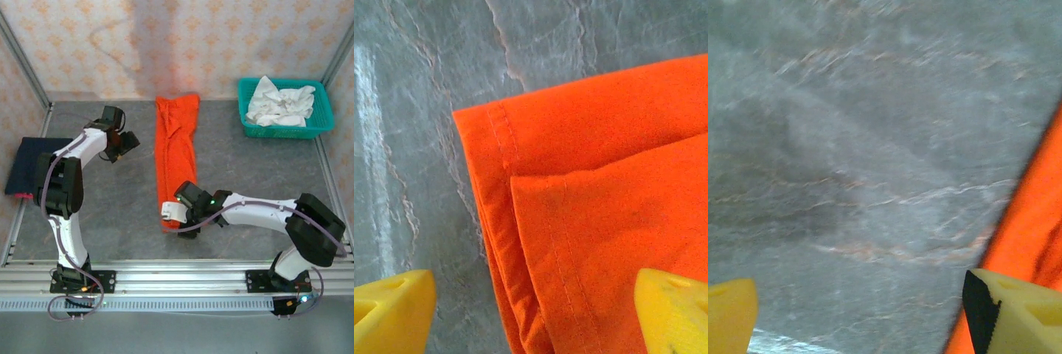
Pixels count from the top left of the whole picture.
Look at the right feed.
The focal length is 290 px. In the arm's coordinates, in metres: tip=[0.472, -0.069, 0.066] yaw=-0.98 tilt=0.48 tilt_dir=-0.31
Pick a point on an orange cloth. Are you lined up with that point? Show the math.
Orange cloth: at (1058, 206)
Where the gripper would land: (821, 235)
Gap right in the image ≈ 0.151 m
Gap up in the image ≈ 0.000 m
Image right, in the arm's axes = (cos(yaw), sin(yaw)) = (cos(-0.98), sin(-0.98)) = (0.557, -0.830)
Image up, in the arm's axes = (-sin(yaw), cos(yaw)) = (0.830, 0.557)
Move = gap right × image right + gap up × image up = 0.151 × (0.557, -0.830) + 0.000 × (0.830, 0.557) = (0.084, -0.125) m
New position = tip + move = (0.472, -0.069) + (0.084, -0.125) = (0.556, -0.194) m
Distance to move = √(0.084² + (-0.125)²) = 0.151 m
Lined up (within 0.02 m)? 0.151 ≥ 0.02, so no
